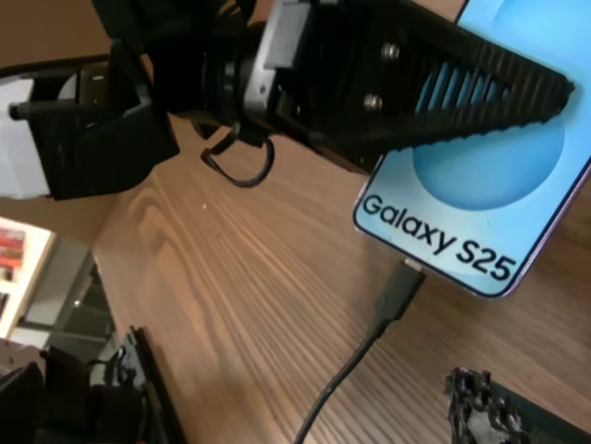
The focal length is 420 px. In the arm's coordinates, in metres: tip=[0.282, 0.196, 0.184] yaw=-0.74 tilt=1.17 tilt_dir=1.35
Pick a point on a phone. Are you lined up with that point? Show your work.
Phone: at (465, 197)
Where the gripper would land, going straight down: (551, 429)
Error right in the image: about 0.028 m (measured in the arm's xy plane; from this camera angle, the point appears left of the landing spot)
Error up in the image: about 0.074 m
Image right, in the arm's axes = (cos(yaw), sin(yaw)) = (cos(-0.74), sin(-0.74)) = (0.738, -0.674)
Image up, in the arm's axes = (-sin(yaw), cos(yaw)) = (0.674, 0.738)
Move = error right * image right + error up * image up = 0.028 * (0.738, -0.674) + 0.074 * (0.674, 0.738) = (0.071, 0.036) m
Target = tip + move = (0.282, 0.196) + (0.071, 0.036) = (0.353, 0.232) m
Length of the move = sqrt(0.071^2 + 0.036^2) = 0.080 m
Lined up (within 0.02 m)? 0.080 >= 0.02, so no
